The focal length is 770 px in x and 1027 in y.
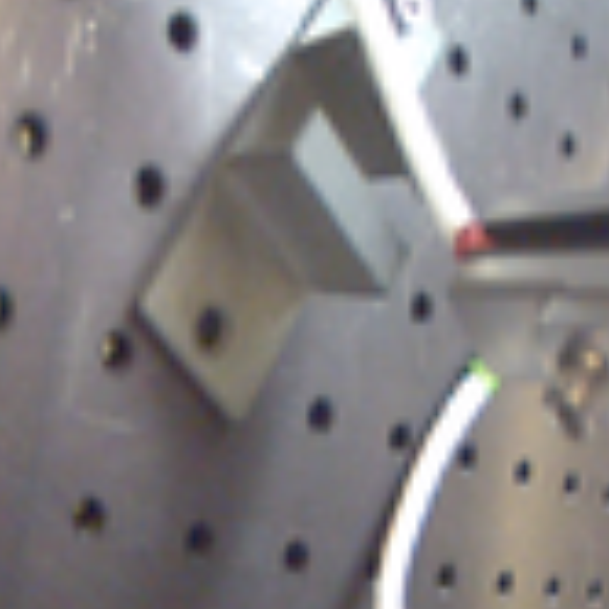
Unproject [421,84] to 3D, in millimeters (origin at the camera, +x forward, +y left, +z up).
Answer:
(185, -29, 40)

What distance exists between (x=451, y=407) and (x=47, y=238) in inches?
4.08

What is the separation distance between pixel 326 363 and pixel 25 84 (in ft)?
0.26

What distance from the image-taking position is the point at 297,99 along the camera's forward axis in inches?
6.28

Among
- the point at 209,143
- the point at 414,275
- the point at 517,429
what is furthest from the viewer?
the point at 517,429

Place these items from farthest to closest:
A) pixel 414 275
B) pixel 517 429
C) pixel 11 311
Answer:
pixel 517 429 > pixel 414 275 > pixel 11 311

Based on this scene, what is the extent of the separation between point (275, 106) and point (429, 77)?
0.158ft

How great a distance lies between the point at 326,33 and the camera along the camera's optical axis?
0.489 ft

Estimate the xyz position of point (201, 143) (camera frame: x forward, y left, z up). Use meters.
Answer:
(0.151, 0.020, 0.024)

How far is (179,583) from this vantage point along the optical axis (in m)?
0.15

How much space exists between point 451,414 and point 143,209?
0.09 m

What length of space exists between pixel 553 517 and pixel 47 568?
0.15 meters

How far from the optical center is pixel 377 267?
14.1 centimetres

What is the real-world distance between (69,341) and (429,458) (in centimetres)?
9.0

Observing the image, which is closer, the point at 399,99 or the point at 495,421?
the point at 399,99

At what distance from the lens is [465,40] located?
0.632 ft

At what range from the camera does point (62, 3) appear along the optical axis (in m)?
0.13

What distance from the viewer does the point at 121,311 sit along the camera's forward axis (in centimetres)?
14.3

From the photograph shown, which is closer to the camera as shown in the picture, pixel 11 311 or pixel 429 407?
pixel 11 311

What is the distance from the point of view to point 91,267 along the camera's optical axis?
13.9 cm

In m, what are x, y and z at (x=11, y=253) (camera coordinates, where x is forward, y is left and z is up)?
(0.130, 0.052, 0.007)

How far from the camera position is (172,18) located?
151 millimetres

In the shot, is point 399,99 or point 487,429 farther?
point 487,429
